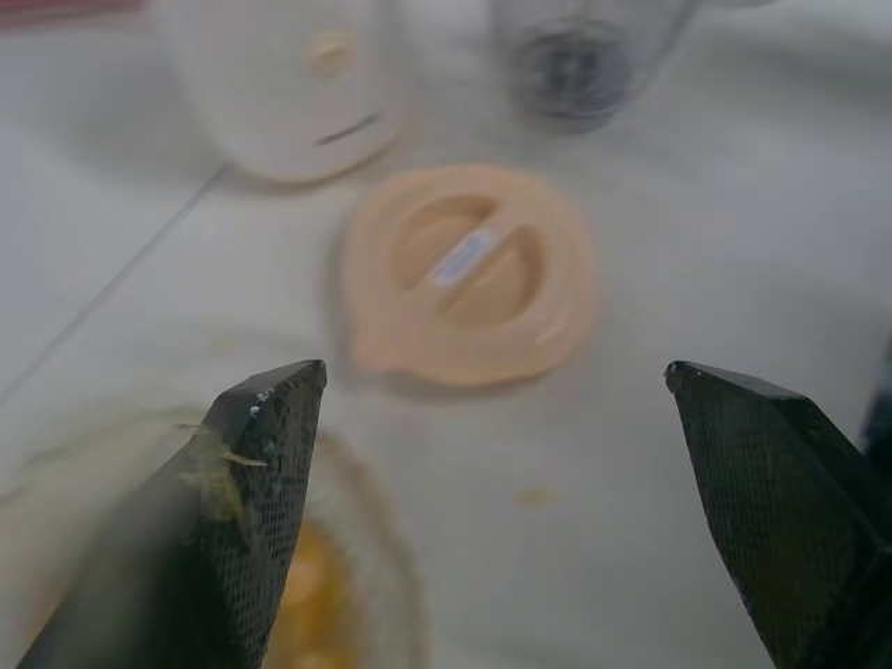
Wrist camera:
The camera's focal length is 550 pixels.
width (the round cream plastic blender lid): 130 mm
